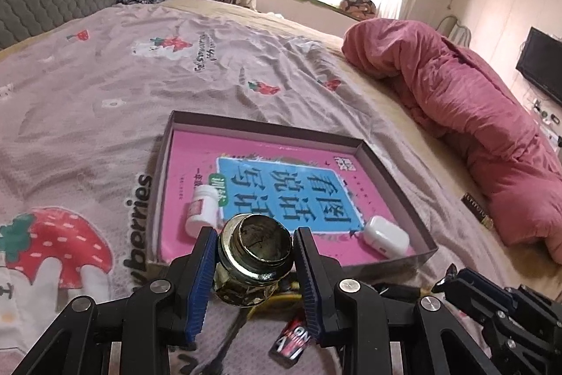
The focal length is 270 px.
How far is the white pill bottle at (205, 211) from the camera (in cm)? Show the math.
Physical size ~ 2.6 cm
Endpoints: (189, 209), (218, 214)
Size in the image = sqrt((218 - 189)**2 + (214 - 209)**2) = 29 px
Depth = focal length * physical size / size in the image = 270 * 2.6 / 29 = 24.2 cm
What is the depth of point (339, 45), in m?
1.415
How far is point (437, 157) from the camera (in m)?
0.611
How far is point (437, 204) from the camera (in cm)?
38.7
